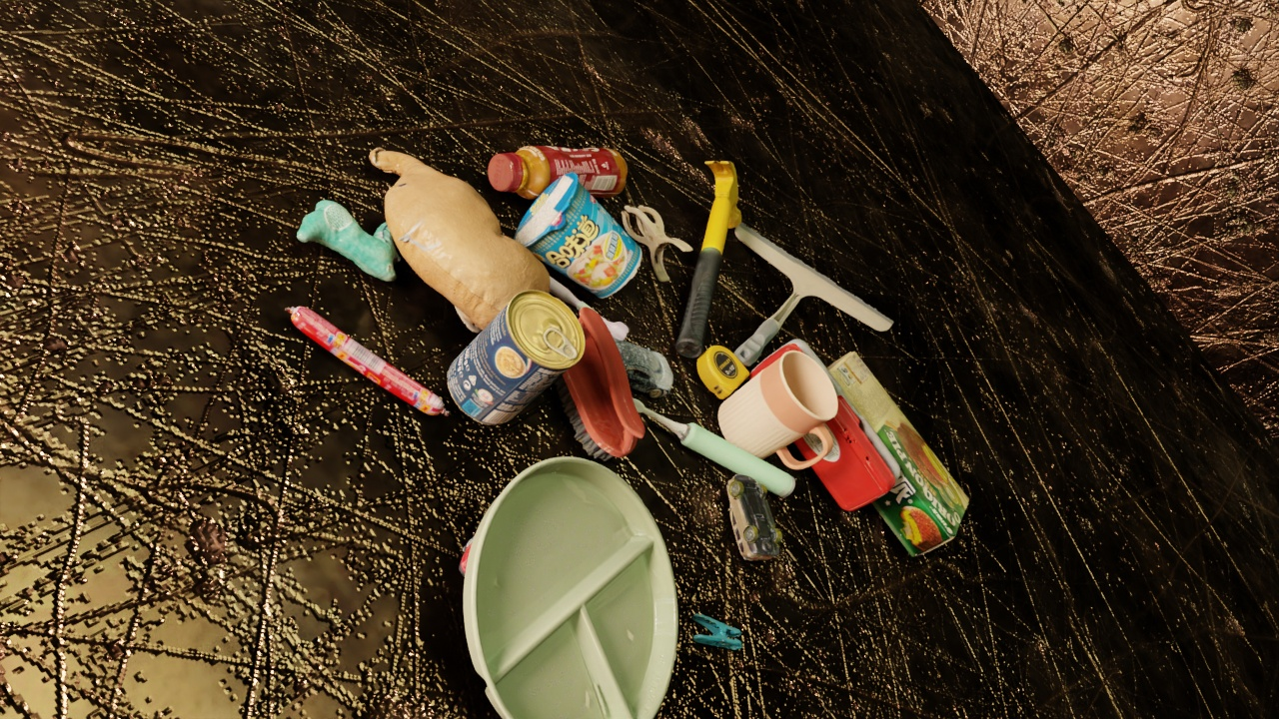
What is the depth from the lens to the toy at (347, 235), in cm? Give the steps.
Opposite edges: (306, 215), (397, 259)
True size across the line of sight ≈ 9.0 cm
Size in pixels = √((397 - 306)² + (259 - 215)²) = 101 px
Focal length ≈ 920 px
Distance from the camera = focal length · true size / size in pixels = 920 · 9.0 / 101 = 82.0 cm
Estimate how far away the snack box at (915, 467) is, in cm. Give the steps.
Opposite edges: (827, 368), (953, 539)
True size across the line of sight ≈ 25.8 cm
Size in pixels = √((953 - 827)² + (539 - 368)²) = 212 px
Distance from the camera = focal length · true size / size in pixels = 920 · 25.8 / 212 = 112.0 cm
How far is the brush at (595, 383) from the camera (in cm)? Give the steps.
Opposite edges: (578, 312), (629, 454)
True size across the line of sight ≈ 14.3 cm
Size in pixels = √((629 - 578)² + (454 - 312)²) = 151 px
Distance from the camera = focal length · true size / size in pixels = 920 · 14.3 / 151 = 87.1 cm
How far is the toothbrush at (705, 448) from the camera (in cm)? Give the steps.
Opposite edges: (634, 403), (794, 490)
True size across the line of sight ≈ 19.0 cm
Size in pixels = √((794 - 634)² + (490 - 403)²) = 182 px
Distance from the camera = focal length · true size / size in pixels = 920 · 19.0 / 182 = 96.0 cm
